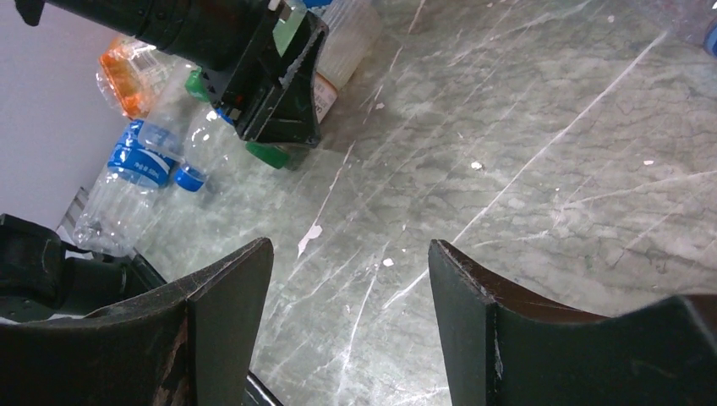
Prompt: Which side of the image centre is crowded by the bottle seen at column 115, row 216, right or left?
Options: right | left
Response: left

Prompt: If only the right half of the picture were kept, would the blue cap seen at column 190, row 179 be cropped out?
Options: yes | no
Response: yes

